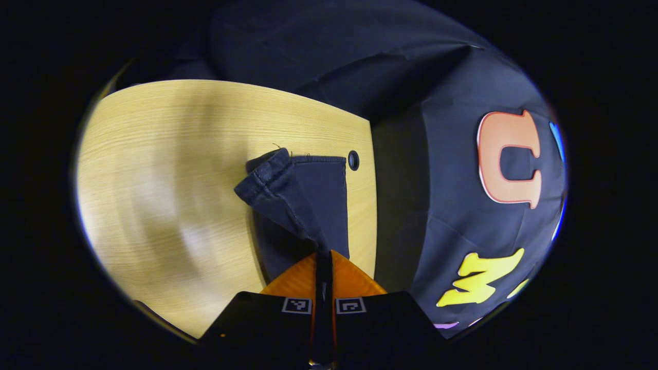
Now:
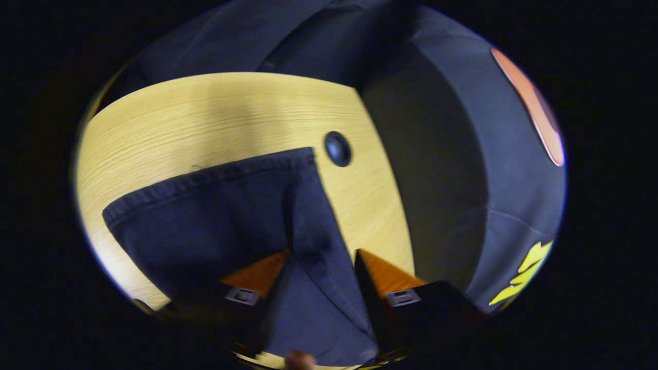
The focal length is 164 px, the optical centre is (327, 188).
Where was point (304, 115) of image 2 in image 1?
[343, 139]
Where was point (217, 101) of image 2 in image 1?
[311, 120]
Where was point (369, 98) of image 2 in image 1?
[376, 132]
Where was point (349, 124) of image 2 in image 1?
[361, 147]
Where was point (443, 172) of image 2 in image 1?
[407, 187]
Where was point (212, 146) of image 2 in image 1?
[309, 146]
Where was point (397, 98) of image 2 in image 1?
[394, 138]
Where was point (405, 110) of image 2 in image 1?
[396, 146]
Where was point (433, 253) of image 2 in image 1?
[390, 241]
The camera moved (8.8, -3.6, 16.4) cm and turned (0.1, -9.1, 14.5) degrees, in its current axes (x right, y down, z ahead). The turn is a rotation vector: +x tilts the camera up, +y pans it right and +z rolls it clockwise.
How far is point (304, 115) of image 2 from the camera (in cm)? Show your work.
Match in image 1: (343, 139)
Lens distortion: too large to triangulate
Depth ≈ 18.5 cm
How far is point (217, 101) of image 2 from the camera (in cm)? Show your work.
Match in image 1: (311, 120)
Lens distortion: too large to triangulate
Depth ≈ 11.1 cm
